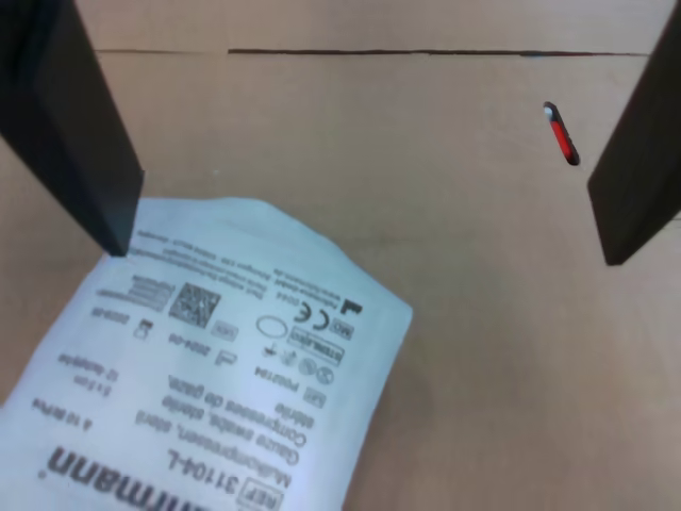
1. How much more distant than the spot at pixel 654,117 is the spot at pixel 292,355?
37 mm
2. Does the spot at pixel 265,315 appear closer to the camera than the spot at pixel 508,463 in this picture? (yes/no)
yes
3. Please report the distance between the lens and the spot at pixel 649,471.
169 mm
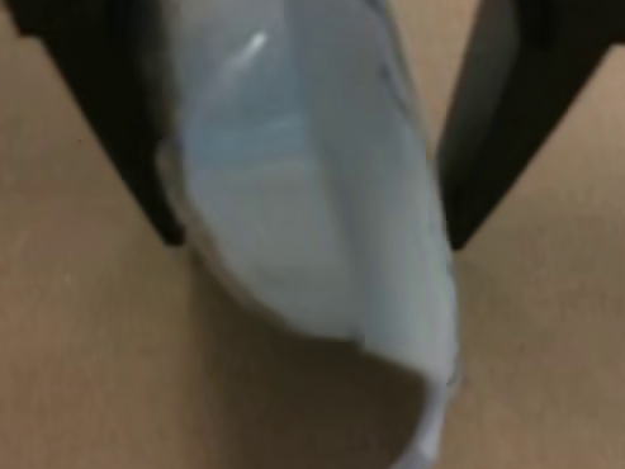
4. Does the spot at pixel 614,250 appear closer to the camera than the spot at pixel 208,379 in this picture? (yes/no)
no
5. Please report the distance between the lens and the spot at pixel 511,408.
121 mm
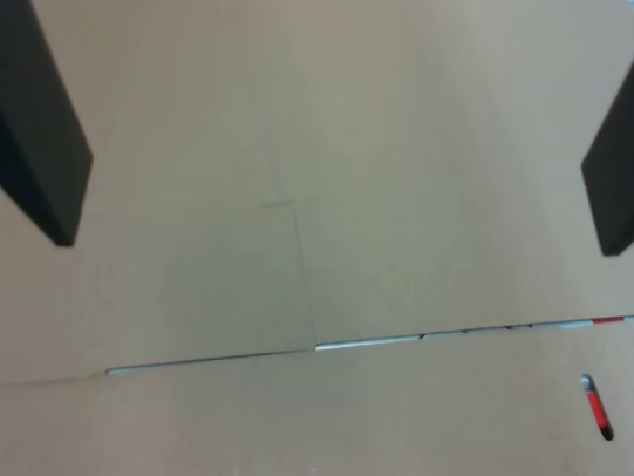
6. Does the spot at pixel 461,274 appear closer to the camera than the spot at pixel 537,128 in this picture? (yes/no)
yes
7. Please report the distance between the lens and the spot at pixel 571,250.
335 mm
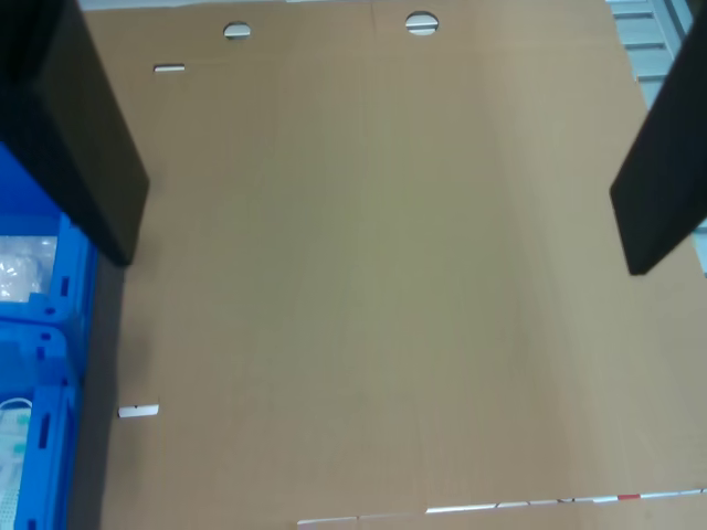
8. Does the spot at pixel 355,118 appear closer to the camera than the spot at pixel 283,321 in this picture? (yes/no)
no
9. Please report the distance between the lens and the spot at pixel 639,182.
111 mm
